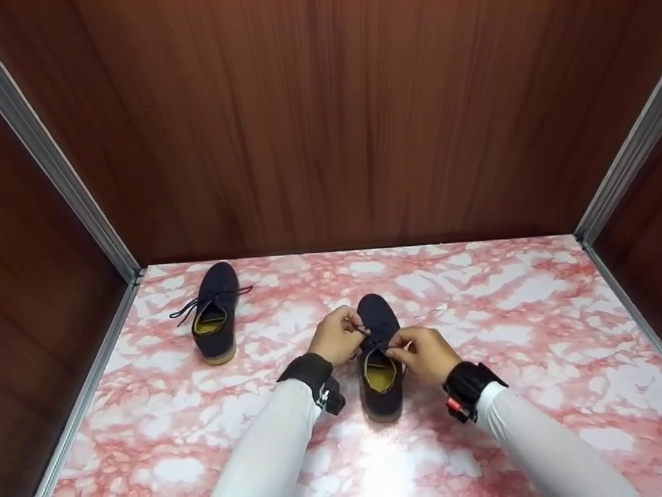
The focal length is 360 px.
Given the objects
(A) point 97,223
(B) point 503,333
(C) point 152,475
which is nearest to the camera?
(C) point 152,475

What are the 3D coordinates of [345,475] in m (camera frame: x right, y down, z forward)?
(0.025, 0.369, 0.588)

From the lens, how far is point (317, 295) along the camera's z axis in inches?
33.47

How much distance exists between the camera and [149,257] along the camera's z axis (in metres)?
0.983

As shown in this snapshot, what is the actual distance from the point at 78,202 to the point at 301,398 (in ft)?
2.137

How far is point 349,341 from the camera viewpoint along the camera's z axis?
59.8cm

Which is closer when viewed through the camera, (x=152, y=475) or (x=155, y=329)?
(x=152, y=475)

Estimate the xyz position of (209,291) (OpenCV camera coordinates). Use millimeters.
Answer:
(-266, 93, 792)

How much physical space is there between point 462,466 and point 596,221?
69.7 cm

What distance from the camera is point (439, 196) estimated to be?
859 millimetres

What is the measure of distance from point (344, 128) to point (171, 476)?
0.697 metres

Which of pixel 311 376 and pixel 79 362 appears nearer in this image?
pixel 311 376

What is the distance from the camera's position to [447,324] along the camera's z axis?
2.519 ft

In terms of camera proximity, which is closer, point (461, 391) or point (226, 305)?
point (461, 391)

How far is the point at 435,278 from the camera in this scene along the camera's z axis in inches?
33.80

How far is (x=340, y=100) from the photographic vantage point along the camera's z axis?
689 mm

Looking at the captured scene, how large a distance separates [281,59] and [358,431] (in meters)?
0.660

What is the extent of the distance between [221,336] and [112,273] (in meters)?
0.411

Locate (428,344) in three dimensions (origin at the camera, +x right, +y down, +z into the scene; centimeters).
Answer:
(15.6, 15.2, 57.3)

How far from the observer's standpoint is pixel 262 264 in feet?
3.063

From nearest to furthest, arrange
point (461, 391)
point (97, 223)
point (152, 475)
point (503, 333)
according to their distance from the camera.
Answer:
point (461, 391)
point (152, 475)
point (503, 333)
point (97, 223)

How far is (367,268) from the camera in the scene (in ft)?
2.949

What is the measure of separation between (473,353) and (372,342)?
0.220 m
